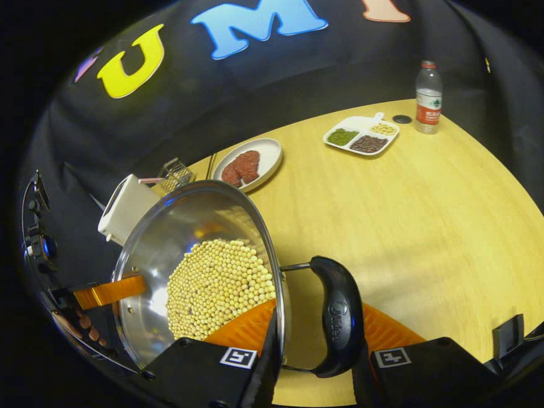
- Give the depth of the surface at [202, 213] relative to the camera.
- Around 229 mm.
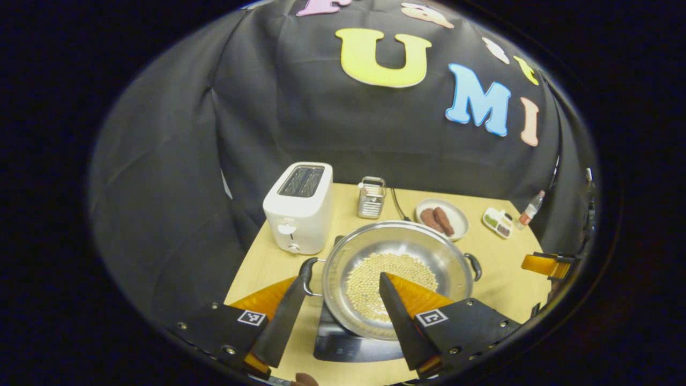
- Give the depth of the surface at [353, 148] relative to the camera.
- Around 451 mm.
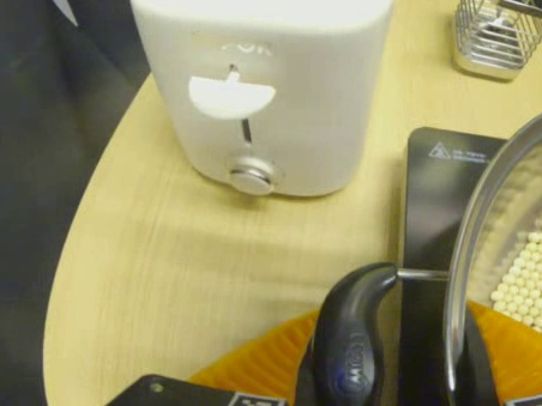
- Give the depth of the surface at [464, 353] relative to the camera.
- Around 101 mm.
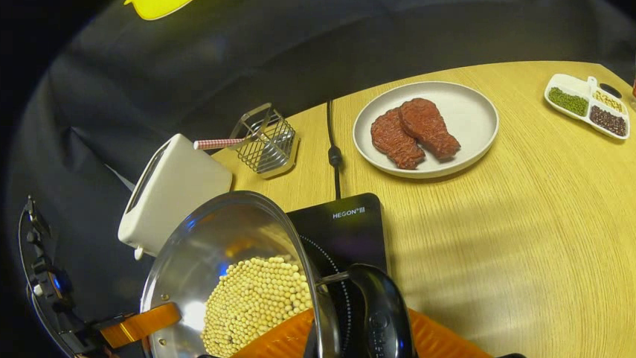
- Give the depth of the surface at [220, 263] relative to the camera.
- Around 240 mm.
